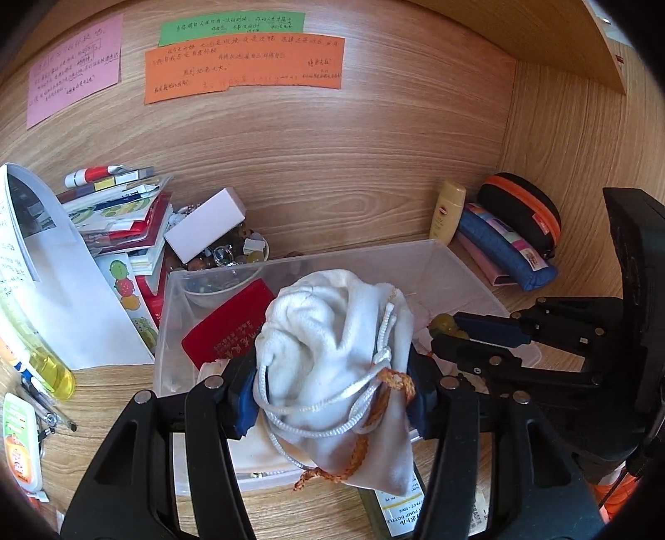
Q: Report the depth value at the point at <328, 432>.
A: 8.2 centimetres
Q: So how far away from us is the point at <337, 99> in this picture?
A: 23.6 centimetres
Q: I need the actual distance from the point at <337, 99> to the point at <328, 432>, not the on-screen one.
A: 29.2 centimetres
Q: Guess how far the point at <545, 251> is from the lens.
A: 27.3 centimetres
